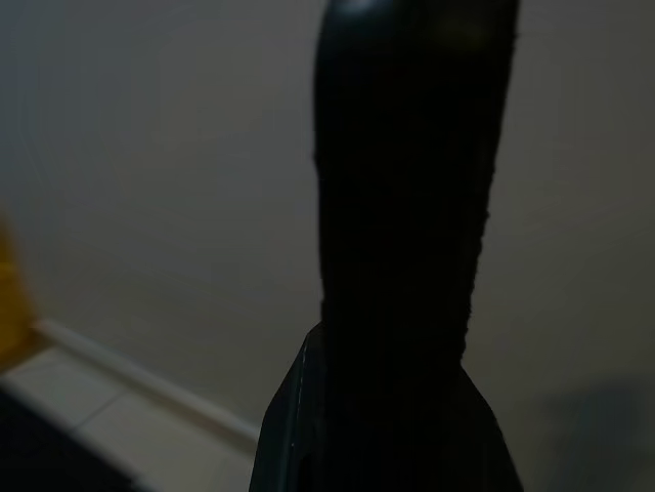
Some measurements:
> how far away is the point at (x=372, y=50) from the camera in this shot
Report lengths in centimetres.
The point at (x=372, y=50) sits about 6.8 cm away.
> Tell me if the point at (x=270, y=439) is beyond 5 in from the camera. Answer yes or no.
No
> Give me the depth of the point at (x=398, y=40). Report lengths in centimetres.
The camera is 6.8 cm from the point at (x=398, y=40).
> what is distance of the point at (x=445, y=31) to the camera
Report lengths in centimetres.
That's 6.8 cm.
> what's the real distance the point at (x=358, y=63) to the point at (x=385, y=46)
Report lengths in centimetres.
Best guess: 0.5 cm.
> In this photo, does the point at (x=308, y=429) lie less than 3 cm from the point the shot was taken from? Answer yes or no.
No
